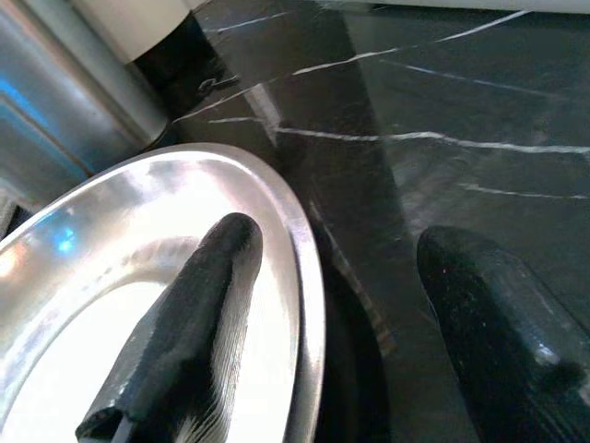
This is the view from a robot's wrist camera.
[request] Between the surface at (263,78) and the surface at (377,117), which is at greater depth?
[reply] The surface at (263,78), by depth.
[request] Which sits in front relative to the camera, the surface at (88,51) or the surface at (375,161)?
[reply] Pretty sure it's the surface at (375,161).
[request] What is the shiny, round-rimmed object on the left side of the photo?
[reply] A metal dish
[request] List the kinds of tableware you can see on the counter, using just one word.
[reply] Dish
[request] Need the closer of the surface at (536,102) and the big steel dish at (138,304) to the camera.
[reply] The surface at (536,102), it seems.
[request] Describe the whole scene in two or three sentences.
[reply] Two dark gripper fingers reach in from the bottom of the view, one over a shiny metal dish and the other over a glossy black countertop with white veins. Behind the dish, at the upper left, are a silvery metal object and a pale object with a dark base.
